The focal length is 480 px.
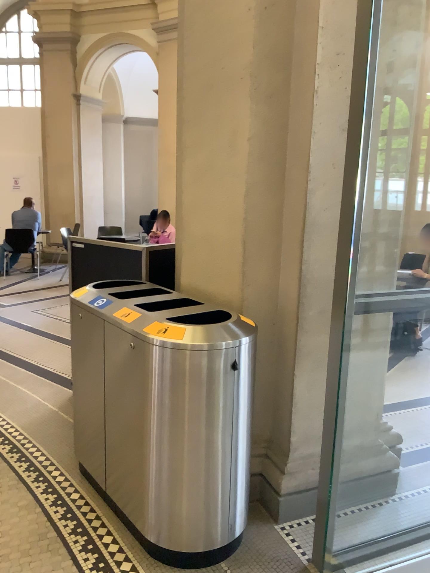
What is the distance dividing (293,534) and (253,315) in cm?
102

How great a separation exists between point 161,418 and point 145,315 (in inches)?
17.5

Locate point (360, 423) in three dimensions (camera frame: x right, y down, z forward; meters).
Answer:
(0.75, 0.72, 2.48)

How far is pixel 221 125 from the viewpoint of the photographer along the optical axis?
230cm

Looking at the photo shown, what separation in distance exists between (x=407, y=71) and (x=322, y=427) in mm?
1605

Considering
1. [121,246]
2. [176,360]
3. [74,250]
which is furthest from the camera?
[74,250]

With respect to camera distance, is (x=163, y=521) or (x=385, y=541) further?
(x=385, y=541)

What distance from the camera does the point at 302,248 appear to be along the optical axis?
7.07 feet

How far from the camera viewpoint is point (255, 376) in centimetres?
244

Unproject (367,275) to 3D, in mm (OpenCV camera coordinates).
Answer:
(747, -47, 2363)

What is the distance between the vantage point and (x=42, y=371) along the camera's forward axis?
3959 millimetres

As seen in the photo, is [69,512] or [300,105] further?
[69,512]

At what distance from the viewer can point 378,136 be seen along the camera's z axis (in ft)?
7.18

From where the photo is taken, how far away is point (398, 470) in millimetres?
2713

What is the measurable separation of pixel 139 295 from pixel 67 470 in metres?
1.08

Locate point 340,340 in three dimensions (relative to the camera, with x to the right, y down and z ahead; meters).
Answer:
(0.46, 0.21, 1.78)

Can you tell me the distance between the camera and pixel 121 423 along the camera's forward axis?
2.17 meters

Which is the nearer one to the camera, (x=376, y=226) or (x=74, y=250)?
(x=376, y=226)

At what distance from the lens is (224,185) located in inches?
91.7

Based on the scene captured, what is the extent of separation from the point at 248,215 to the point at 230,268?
0.29 meters

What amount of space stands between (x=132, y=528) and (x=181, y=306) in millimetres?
1035

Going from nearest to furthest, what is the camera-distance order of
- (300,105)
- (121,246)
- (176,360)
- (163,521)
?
(176,360) < (163,521) < (300,105) < (121,246)

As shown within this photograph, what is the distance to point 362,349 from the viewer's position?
2.37 m
